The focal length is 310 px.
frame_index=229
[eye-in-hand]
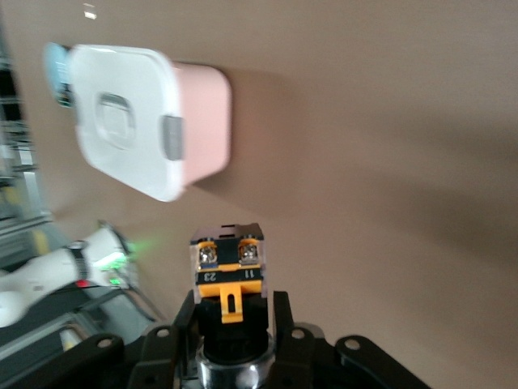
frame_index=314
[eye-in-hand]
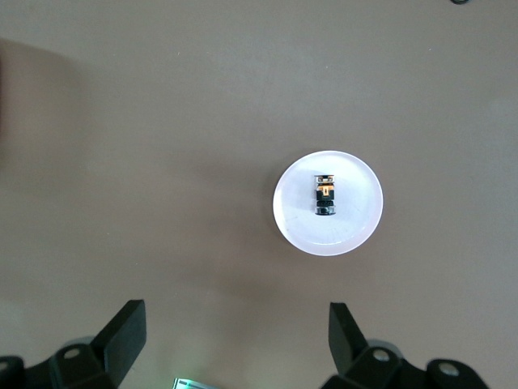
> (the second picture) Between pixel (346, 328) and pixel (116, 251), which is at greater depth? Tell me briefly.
Between pixel (346, 328) and pixel (116, 251), the one lying at greater depth is pixel (116, 251).
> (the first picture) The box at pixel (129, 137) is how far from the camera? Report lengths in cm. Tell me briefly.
Along the camera's viewing axis, the box at pixel (129, 137) is 53 centimetres out.
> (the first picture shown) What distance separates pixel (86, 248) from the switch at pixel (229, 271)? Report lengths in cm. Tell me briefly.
Measured point to point, pixel (86, 248) and the switch at pixel (229, 271) are 102 centimetres apart.
